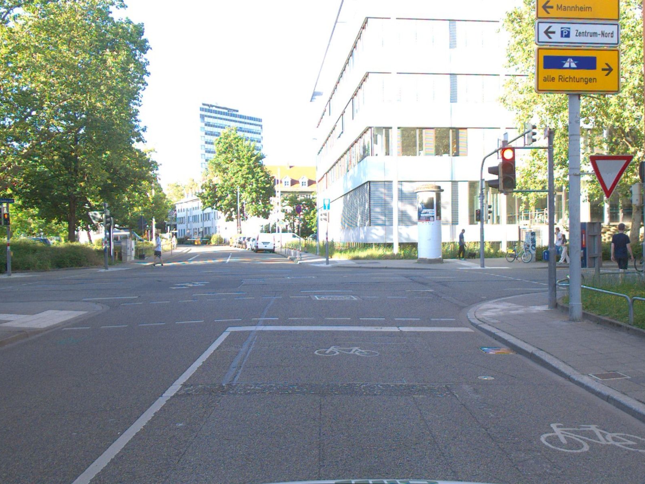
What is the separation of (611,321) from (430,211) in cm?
2580

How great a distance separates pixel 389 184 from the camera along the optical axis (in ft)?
154

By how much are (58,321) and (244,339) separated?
5.54 m

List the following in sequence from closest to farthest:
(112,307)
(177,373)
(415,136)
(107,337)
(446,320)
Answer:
(177,373) → (107,337) → (446,320) → (112,307) → (415,136)

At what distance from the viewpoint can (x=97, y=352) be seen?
966cm

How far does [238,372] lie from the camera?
7655 mm

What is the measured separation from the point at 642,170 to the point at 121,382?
16261 millimetres

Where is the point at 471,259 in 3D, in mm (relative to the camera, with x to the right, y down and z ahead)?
(8799, 985, 37964)

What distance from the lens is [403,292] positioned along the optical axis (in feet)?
58.9

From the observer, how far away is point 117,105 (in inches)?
1282

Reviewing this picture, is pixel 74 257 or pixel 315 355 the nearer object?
pixel 315 355

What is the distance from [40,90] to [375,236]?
24.2m

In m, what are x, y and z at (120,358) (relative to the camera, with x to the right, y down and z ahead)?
(-2.72, 1.50, 8.91)

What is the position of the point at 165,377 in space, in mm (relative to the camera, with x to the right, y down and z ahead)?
(-1785, 1469, 7494)

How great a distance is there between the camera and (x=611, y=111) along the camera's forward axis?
33.9m

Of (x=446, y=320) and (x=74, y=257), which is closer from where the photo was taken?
(x=446, y=320)

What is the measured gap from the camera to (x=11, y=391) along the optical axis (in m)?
7.33

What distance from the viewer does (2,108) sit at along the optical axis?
119ft

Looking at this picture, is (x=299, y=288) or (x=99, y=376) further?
(x=299, y=288)

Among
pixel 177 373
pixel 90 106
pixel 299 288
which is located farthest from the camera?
pixel 90 106

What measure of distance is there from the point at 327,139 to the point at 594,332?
70.6m

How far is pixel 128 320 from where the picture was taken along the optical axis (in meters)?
13.5

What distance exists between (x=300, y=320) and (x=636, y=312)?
5.86m
